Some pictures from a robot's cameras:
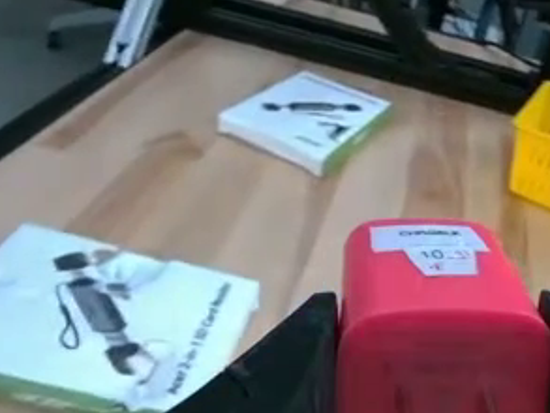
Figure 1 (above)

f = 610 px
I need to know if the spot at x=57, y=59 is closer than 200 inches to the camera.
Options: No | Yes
Yes
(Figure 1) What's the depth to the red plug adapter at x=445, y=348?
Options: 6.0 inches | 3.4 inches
3.4 inches
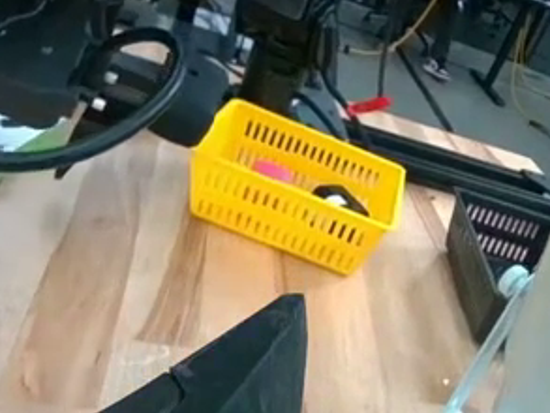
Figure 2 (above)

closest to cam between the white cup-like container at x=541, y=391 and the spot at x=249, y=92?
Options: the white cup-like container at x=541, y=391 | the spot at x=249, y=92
the white cup-like container at x=541, y=391
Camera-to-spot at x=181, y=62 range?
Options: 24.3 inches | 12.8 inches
12.8 inches
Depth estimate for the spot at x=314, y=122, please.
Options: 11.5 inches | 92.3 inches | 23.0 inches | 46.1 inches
23.0 inches
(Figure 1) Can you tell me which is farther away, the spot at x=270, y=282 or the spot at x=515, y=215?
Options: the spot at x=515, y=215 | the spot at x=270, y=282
the spot at x=515, y=215
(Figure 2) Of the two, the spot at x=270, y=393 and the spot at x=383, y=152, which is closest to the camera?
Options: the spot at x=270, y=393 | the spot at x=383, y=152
the spot at x=270, y=393
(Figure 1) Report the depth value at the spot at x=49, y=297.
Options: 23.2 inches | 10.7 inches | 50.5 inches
10.7 inches
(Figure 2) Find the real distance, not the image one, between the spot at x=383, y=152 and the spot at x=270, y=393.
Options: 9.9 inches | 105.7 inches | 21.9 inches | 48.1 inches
21.9 inches
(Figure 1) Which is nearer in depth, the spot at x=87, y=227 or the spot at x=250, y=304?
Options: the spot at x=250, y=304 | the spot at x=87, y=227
the spot at x=250, y=304
